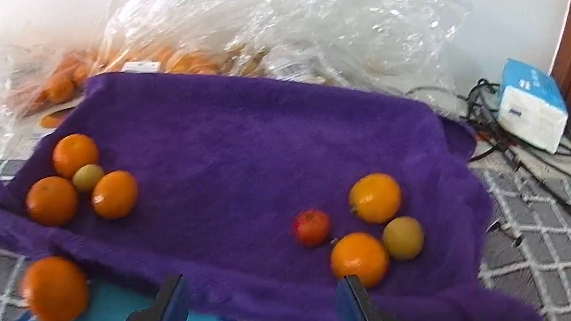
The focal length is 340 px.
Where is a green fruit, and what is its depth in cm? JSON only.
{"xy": [403, 234], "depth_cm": 19.4}
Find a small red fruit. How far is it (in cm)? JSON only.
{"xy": [312, 224], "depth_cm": 20.7}
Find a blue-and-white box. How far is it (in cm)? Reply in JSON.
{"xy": [534, 113], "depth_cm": 28.4}
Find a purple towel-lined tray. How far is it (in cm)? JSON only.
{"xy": [227, 157], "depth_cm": 27.5}
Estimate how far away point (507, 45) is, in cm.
37.6
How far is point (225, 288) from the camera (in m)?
0.165
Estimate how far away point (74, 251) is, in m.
0.178
